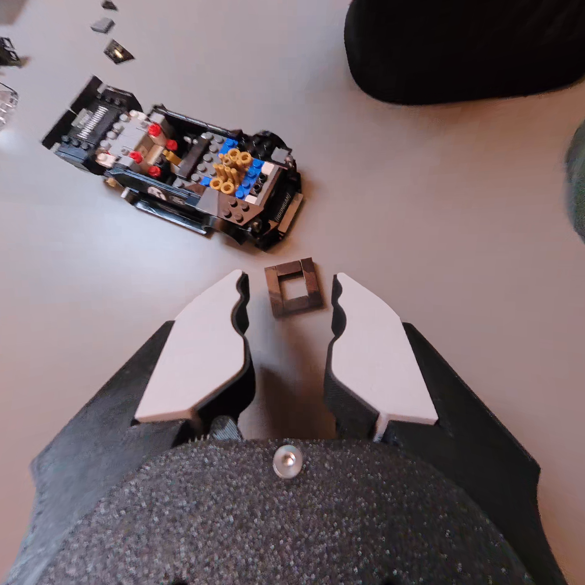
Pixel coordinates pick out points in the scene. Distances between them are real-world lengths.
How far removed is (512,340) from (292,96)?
0.238 meters

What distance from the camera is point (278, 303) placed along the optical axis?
0.512 feet

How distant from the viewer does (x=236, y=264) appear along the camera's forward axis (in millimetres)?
168

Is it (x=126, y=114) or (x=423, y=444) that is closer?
(x=423, y=444)

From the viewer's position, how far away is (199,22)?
23.0 cm

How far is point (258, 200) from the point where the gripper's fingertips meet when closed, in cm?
5.2

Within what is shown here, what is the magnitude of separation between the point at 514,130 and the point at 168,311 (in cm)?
28.2

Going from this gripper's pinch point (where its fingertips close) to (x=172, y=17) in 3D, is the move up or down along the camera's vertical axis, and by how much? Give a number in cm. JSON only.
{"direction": "up", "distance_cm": 25.3}

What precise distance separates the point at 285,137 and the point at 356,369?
0.189 metres

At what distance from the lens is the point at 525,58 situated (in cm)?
17.5

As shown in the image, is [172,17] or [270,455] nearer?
[270,455]

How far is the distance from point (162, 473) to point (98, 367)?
0.146m

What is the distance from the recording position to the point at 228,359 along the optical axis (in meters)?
0.075

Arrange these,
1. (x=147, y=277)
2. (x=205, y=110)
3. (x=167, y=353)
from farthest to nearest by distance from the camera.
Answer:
(x=205, y=110) > (x=147, y=277) > (x=167, y=353)

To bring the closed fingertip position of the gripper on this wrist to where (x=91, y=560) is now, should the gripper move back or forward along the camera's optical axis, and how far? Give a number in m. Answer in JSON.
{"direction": "back", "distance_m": 0.106}

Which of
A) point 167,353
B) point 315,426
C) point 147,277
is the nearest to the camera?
point 167,353

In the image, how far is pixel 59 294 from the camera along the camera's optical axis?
0.554ft

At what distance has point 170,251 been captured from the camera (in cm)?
17.3

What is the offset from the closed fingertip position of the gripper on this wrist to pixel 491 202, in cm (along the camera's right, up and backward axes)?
(13.9, 5.3, -2.6)

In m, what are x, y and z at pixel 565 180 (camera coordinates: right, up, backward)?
(0.189, 0.078, -0.170)

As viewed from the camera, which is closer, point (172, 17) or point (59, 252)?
point (59, 252)

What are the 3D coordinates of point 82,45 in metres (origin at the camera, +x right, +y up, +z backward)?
(-0.197, 0.232, -0.230)

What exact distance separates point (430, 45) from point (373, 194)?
12.2 centimetres

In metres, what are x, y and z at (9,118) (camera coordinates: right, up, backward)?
(-0.244, 0.151, -0.212)

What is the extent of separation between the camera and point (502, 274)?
0.157 meters

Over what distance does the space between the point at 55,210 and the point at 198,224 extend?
11.6 cm

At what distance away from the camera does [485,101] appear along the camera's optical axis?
19.0cm
